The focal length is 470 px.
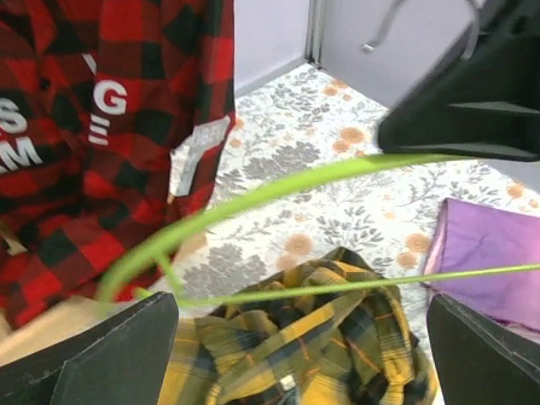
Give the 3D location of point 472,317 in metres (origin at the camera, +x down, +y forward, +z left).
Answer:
(0.028, 0.110, -0.050)

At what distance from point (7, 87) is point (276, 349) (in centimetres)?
38.1

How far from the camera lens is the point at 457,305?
121 mm

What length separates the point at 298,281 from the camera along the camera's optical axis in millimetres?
536

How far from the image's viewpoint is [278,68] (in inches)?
40.71

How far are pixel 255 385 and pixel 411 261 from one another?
348 millimetres

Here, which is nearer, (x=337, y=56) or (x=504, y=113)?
(x=504, y=113)

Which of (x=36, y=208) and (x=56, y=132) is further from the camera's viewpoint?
(x=36, y=208)

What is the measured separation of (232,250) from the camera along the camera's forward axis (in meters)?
0.690

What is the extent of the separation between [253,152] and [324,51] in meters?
0.375

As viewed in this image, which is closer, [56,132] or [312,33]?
[56,132]

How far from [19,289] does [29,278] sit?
0.017 metres

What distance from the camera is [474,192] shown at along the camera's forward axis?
77.4cm

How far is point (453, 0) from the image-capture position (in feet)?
2.617

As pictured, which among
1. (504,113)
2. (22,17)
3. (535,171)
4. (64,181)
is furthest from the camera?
(535,171)

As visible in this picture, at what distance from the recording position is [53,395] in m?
0.080

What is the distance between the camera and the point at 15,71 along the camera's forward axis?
1.628 feet

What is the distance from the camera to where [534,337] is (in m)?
0.574

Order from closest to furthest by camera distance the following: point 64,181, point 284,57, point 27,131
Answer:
point 27,131 → point 64,181 → point 284,57

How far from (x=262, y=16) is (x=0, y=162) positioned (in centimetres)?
56.6

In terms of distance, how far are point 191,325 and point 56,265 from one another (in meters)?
0.171

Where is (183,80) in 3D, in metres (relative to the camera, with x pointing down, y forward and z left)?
(-0.114, 0.463, 0.081)

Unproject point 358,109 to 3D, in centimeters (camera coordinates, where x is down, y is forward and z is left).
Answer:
(-18.3, 93.3, -17.6)
